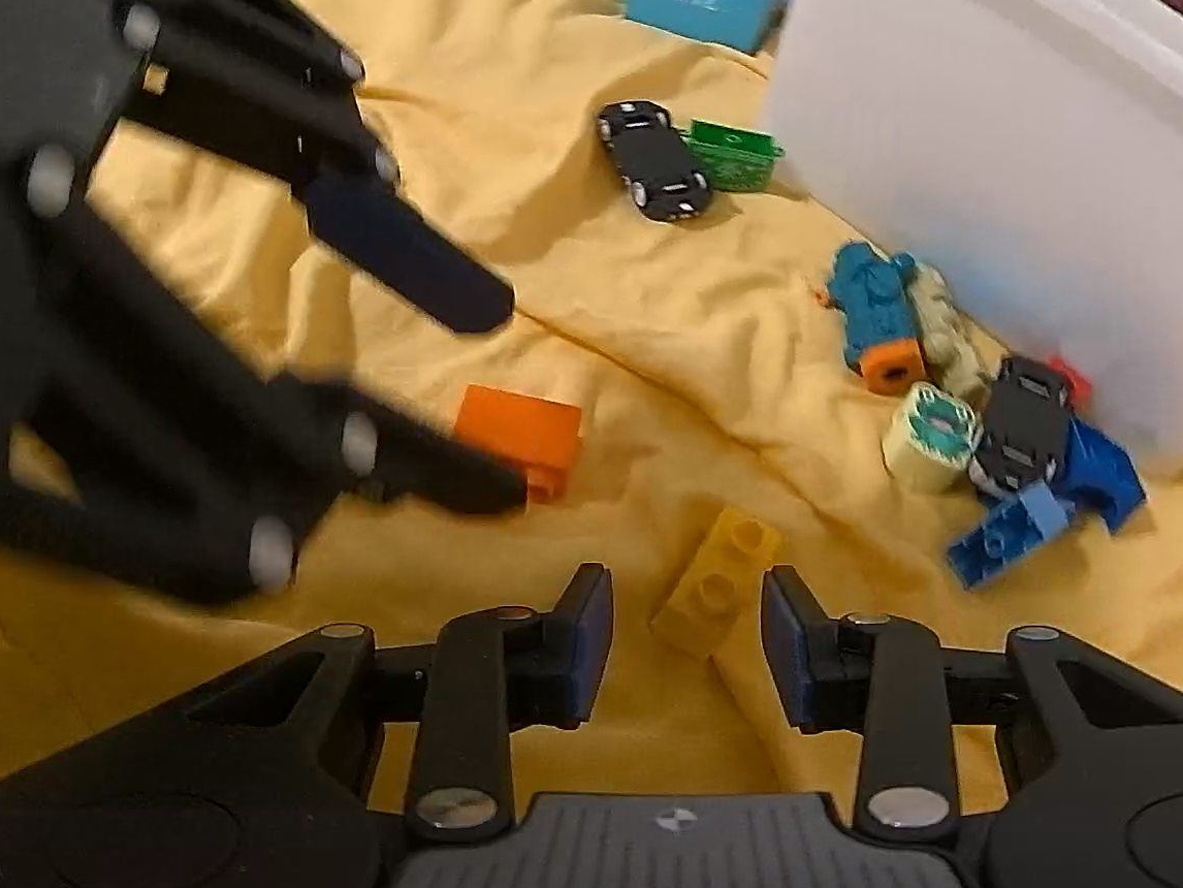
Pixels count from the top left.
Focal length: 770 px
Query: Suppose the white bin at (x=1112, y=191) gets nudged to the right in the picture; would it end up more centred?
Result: No.
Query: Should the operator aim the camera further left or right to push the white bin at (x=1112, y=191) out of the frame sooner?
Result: Left.
